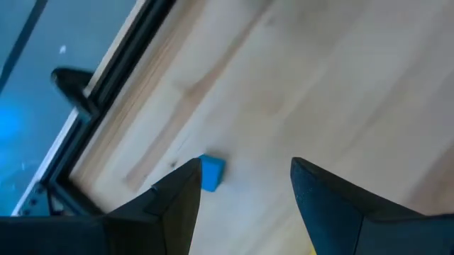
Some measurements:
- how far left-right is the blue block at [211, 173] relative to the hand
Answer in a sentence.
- The arm's lateral step to align the jaws with the blue block at [211, 173] is 2.8 cm to the left.
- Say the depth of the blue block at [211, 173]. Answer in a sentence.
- The distance from the camera to the blue block at [211, 173] is 23.8 cm.
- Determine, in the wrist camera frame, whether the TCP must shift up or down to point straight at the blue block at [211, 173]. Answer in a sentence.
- In this camera frame, the fingers aim at the blue block at [211, 173] once they move down.
